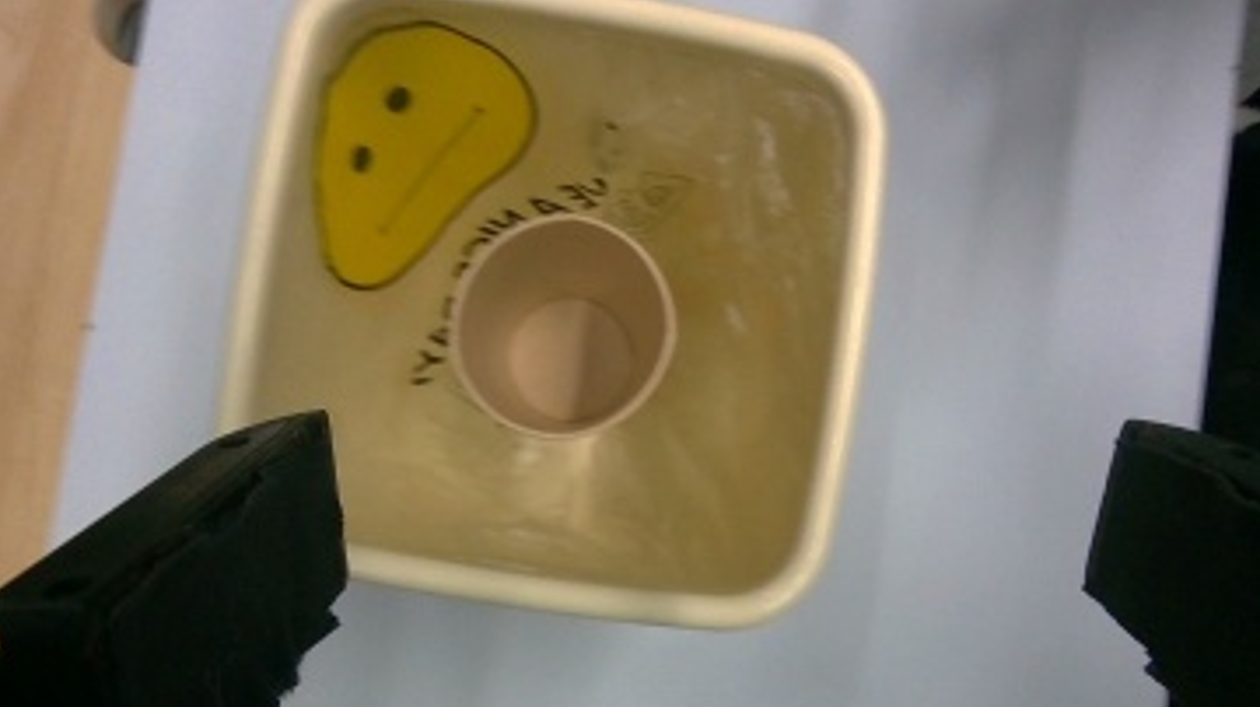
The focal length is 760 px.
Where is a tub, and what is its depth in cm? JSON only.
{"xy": [603, 593], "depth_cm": 18.7}
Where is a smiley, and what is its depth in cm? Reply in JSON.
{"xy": [418, 145], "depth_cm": 23.6}
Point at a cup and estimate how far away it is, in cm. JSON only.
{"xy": [565, 323], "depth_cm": 31.8}
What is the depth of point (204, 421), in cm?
33.0
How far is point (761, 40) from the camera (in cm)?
19.2
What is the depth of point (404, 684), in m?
0.328
